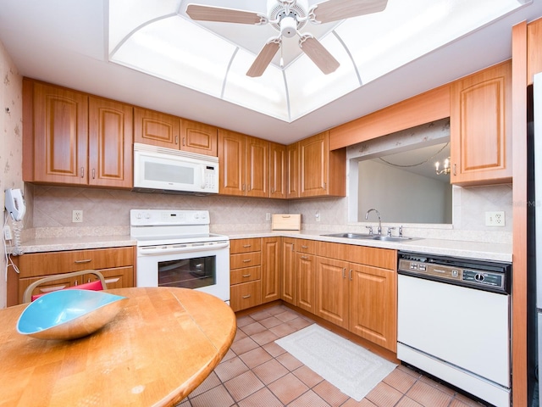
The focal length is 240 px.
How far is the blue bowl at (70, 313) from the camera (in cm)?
77.6
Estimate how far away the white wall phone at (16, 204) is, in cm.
154.5
